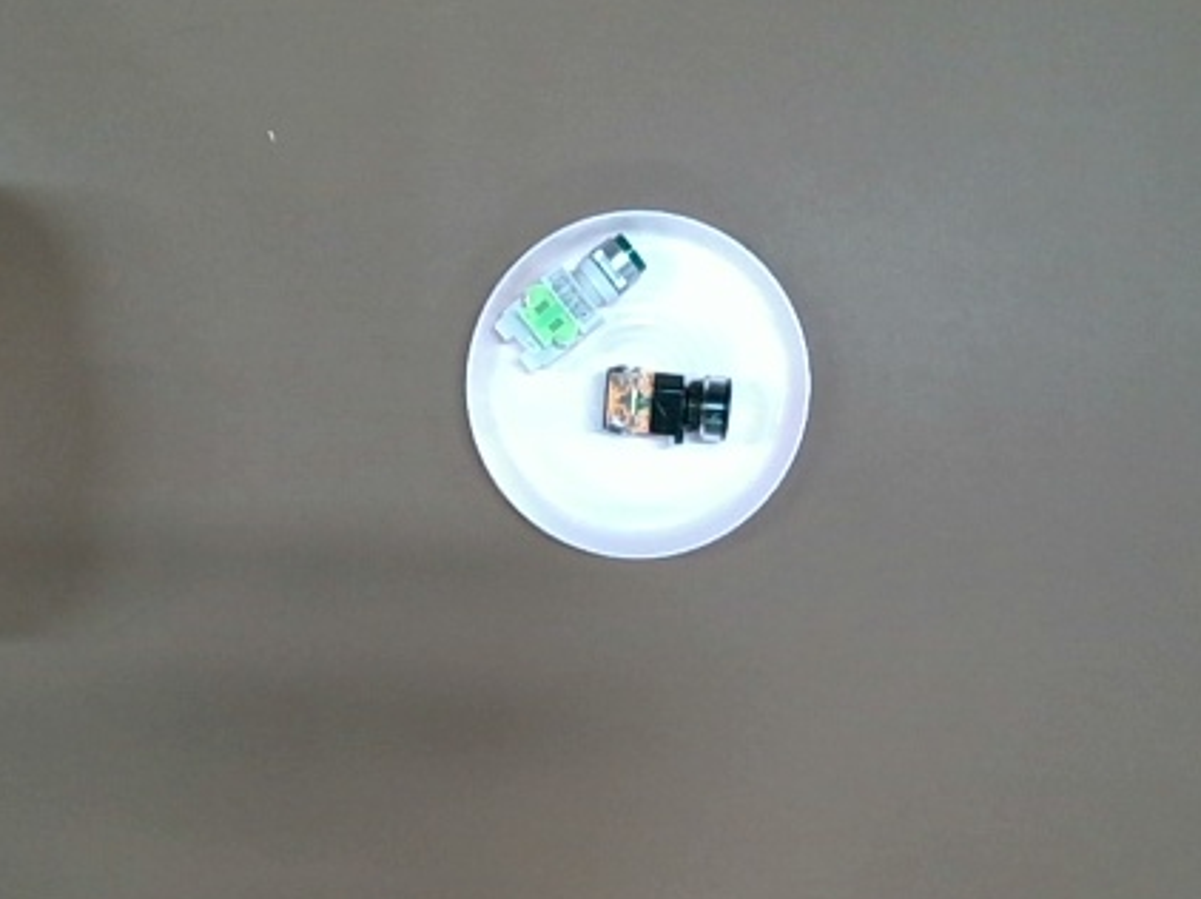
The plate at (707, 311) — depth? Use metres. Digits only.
0.596
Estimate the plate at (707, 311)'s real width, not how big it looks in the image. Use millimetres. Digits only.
185
